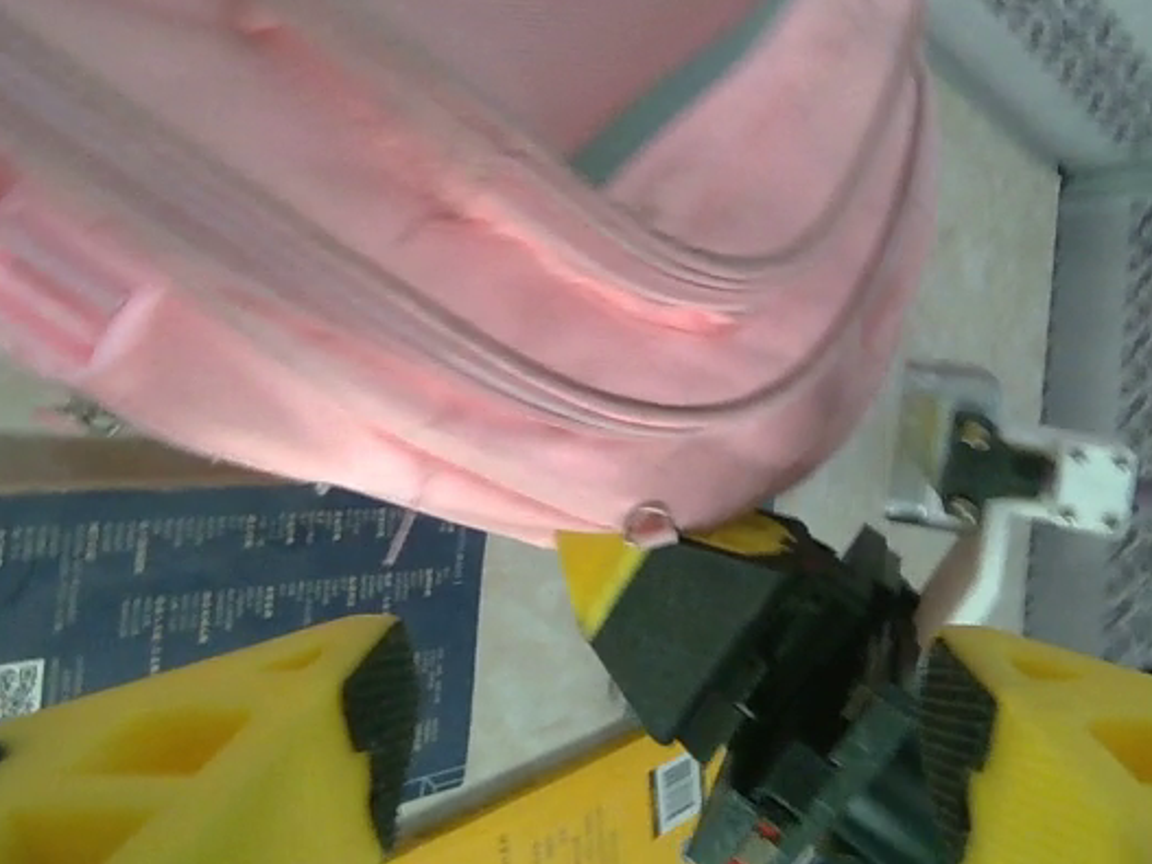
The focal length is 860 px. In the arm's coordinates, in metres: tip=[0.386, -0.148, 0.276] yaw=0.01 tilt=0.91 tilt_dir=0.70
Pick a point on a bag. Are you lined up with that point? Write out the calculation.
Bag: at (523, 145)
Where the gripper would land if lowered vertically: (124, 493)
Offset right in the image ≈ 0.032 m
Offset up in the image ≈ 0.082 m
Image right, in the arm's axes = (cos(yaw), sin(yaw)) = (cos(0.01), sin(0.01)) = (1.000, 0.010)
Image up, in the arm's axes = (-sin(yaw), cos(yaw)) = (-0.010, 1.000)
Move = offset right × image right + offset up × image up = 0.032 × (1.000, 0.010) + 0.082 × (-0.010, 1.000) = (0.031, 0.082) m
New position = tip + move = (0.386, -0.148) + (0.031, 0.082) = (0.417, -0.066) m
Length of the move = √(0.031² + 0.082²) = 0.088 m
Lined up (within 0.02 m)? 0.088 ≥ 0.02, so no
